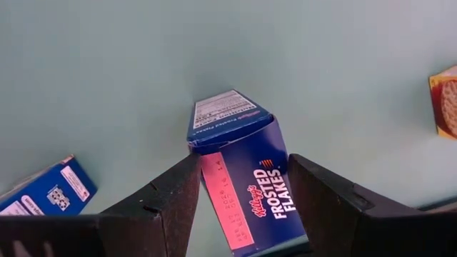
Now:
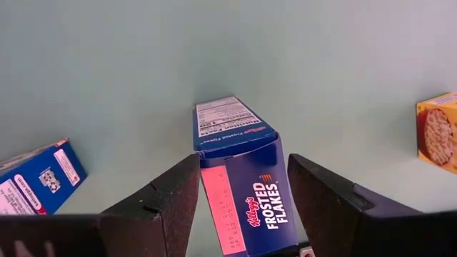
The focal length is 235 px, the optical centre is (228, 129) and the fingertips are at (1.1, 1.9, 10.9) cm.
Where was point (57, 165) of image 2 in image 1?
[65, 183]
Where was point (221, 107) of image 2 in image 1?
[219, 100]
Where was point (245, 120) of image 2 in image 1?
[240, 107]
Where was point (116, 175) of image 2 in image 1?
[125, 186]
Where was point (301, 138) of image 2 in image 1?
[307, 130]
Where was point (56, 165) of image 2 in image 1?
[64, 183]
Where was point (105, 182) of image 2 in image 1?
[116, 194]
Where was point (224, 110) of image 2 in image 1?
[222, 102]
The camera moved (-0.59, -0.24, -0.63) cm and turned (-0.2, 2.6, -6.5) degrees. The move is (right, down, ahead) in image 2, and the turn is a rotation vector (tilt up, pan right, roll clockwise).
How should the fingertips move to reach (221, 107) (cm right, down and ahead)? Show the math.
Same point in image 1: (219, 100)
Lens distortion: small
Corrected for the turn = (219, 100) rotated by (0.2, -2.6, 6.5) degrees = (212, 98)
Shift in x = 212 - 221 = -9 px, too small to triangulate
Depth by eye ≈ 18.4 cm
Right of the camera = (x - centre x) · depth / focal length = (221 - 228) · 18.4 / 235 = -0.5 cm
Down from the camera = (y - centre y) · depth / focal length = (107 - 129) · 18.4 / 235 = -1.7 cm
Offset = (right, down, depth) - fingertips = (-0.5, -1.7, 18.4) - (1.1, 1.9, 10.9) = (-1.6, -3.6, 7.5) cm
Between the fingers? no
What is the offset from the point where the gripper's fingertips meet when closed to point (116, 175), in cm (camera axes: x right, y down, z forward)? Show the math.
Same point in image 1: (125, 186)
Lens distortion: small
Corrected for the turn = (125, 186) rotated by (0.2, -2.6, 6.5) degrees = (106, 173)
Shift in x = 106 - 116 = -10 px
Pixels from centre = 106 - 228 = -122 px
Depth = (focal length · move right - pixels from centre · move ahead) / shift = (235 · (-0.59) - (-122) · (-0.63)) / (-10) = (-138.65 - 76.86) / (-10) = -215.51 / (-10) = 21.6 cm
Right of the camera = (x - centre x) · depth / focal length = (116 - 228) · 21.6 / 235 = -10.3 cm
Down from the camera = (y - centre y) · depth / focal length = (175 - 129) · 21.6 / 235 = 4.2 cm
Offset = (right, down, depth) - fingertips = (-10.3, 4.2, 21.6) - (1.1, 1.9, 10.9) = (-11.4, 2.3, 10.7) cm
Between the fingers? no
